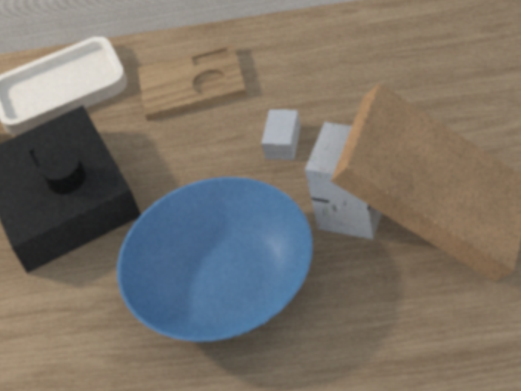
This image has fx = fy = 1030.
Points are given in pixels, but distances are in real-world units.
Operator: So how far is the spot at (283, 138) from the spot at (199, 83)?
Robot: 6.0 inches.
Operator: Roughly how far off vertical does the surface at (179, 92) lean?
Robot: 90°.
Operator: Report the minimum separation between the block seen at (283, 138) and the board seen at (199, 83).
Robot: 2.2 inches.
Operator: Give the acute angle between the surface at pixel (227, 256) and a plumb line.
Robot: 90°.
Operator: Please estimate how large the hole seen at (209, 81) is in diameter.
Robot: 1.5 inches.
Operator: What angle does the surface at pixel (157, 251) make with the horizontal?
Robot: 41°.
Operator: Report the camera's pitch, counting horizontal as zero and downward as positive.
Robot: 50°.
